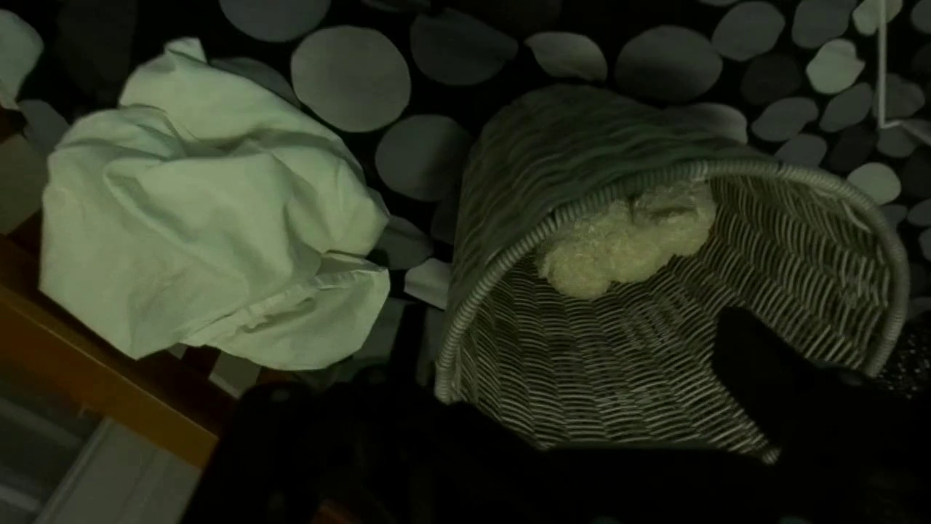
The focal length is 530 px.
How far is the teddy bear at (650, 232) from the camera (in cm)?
44.3
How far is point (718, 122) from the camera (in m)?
0.495
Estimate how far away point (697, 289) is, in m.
0.484
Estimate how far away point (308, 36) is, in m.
0.446
